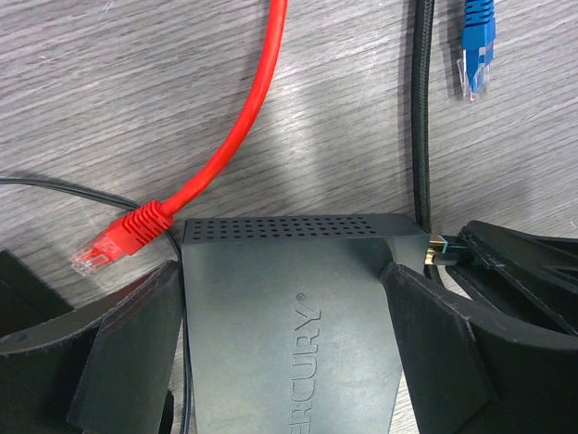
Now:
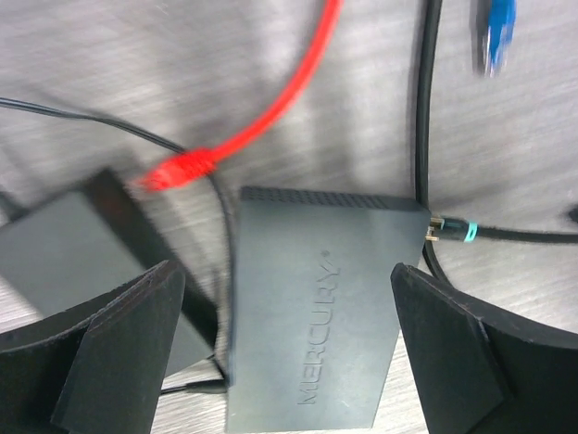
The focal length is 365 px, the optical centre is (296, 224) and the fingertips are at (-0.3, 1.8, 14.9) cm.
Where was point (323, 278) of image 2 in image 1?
[302, 326]
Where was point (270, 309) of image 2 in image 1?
[239, 368]
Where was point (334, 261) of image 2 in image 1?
[313, 304]
